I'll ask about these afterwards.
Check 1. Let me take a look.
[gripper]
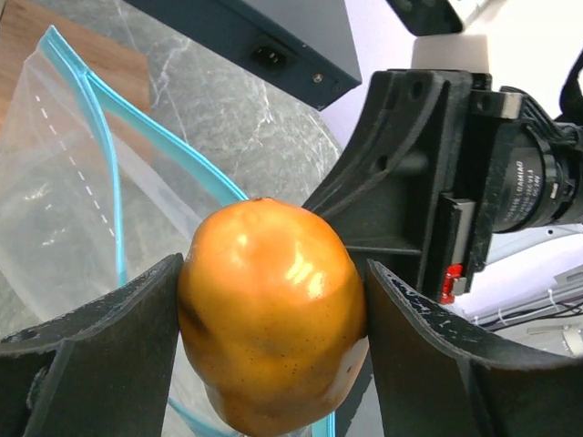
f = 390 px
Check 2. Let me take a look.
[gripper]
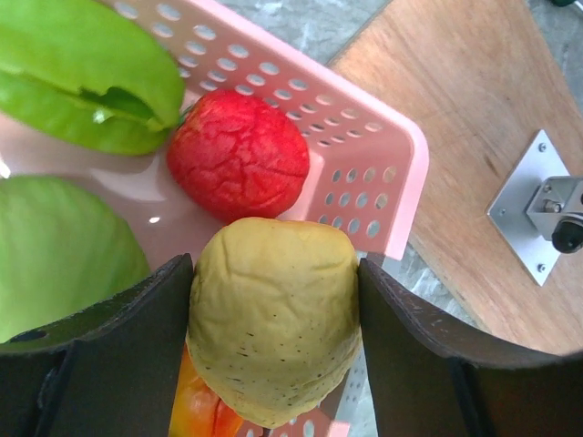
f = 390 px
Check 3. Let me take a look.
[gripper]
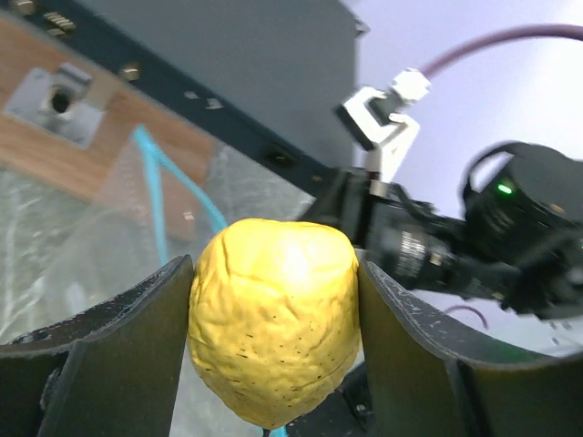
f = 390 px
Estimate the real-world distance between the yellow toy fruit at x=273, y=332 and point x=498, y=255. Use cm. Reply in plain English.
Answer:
The real-world distance between the yellow toy fruit at x=273, y=332 and point x=498, y=255 is approximately 17.7 centimeters.
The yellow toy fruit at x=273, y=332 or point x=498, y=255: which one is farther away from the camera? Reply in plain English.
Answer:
From the camera's viewpoint, the farther of the yellow toy fruit at x=273, y=332 and point x=498, y=255 is point x=498, y=255.
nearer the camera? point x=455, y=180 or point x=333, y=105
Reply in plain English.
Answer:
Of point x=455, y=180 and point x=333, y=105, nearest the camera position is point x=333, y=105.
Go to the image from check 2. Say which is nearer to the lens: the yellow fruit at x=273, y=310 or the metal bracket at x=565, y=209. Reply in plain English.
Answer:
For the yellow fruit at x=273, y=310 versus the metal bracket at x=565, y=209, closer to the camera is the yellow fruit.
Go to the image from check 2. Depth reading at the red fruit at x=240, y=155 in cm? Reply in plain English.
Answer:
The camera depth at the red fruit at x=240, y=155 is 17.0 centimeters.
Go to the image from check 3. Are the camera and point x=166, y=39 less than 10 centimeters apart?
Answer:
Nope
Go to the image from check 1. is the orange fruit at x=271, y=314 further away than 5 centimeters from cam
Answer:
Yep
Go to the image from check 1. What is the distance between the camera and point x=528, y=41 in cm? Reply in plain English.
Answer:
Measured from the camera, point x=528, y=41 is 66.3 centimeters away.
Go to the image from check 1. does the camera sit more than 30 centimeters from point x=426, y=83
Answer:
Nope
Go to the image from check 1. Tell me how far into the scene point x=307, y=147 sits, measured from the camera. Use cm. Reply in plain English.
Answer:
The photo places point x=307, y=147 at a depth of 78.7 centimeters.
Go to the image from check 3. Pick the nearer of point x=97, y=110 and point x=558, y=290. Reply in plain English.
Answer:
Between point x=97, y=110 and point x=558, y=290, the one that comes first in depth is point x=558, y=290.
